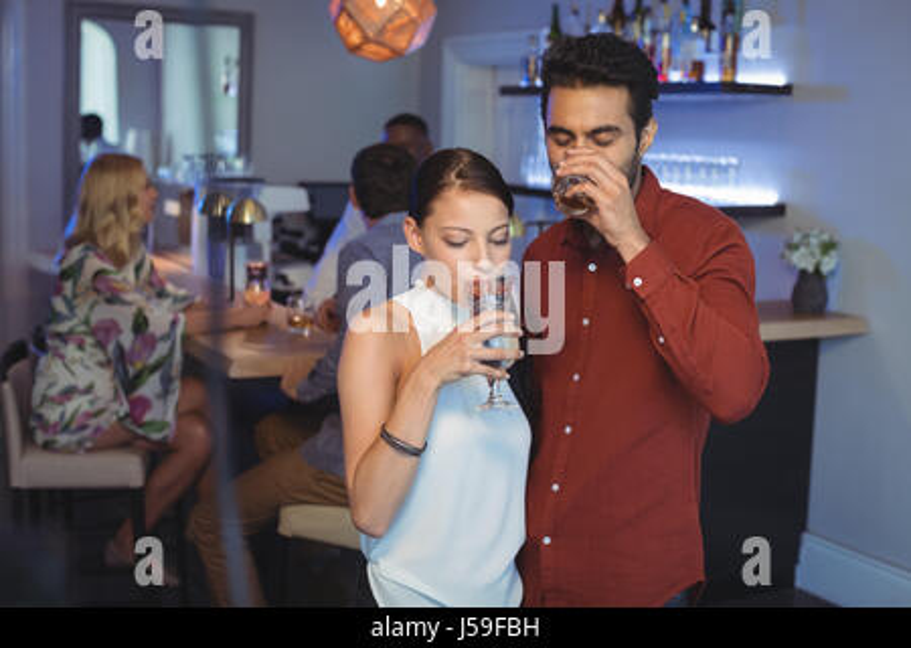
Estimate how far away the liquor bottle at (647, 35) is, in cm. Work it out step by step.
Opposite edges: (650, 0), (653, 63)
True size ≈ 23.9 cm
Size in the image = sqrt((653 - 650)^2 + (63 - 0)^2) = 63 px
Focal length ≈ 1130 px
Depth = focal length * true size / size in the image = 1130 * 23.9 / 63 = 428.7 cm
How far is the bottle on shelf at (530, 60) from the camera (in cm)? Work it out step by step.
Opposite edges: (533, 34), (530, 87)
True size ≈ 22.1 cm
Size in the image = sqrt((533 - 530)^2 + (87 - 34)^2) = 53 px
Depth = focal length * true size / size in the image = 1130 * 22.1 / 53 = 471.2 cm
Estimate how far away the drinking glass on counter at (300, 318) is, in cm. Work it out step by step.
Opposite edges: (300, 293), (301, 334)
True size ≈ 13.3 cm
Size in the image = sqrt((301 - 300)^2 + (334 - 293)^2) = 41 px
Depth = focal length * true size / size in the image = 1130 * 13.3 / 41 = 366.6 cm
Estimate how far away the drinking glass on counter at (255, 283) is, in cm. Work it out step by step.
Opposite edges: (258, 261), (257, 304)
True size ≈ 15.1 cm
Size in the image = sqrt((258 - 257)^2 + (304 - 261)^2) = 43 px
Depth = focal length * true size / size in the image = 1130 * 15.1 / 43 = 396.8 cm
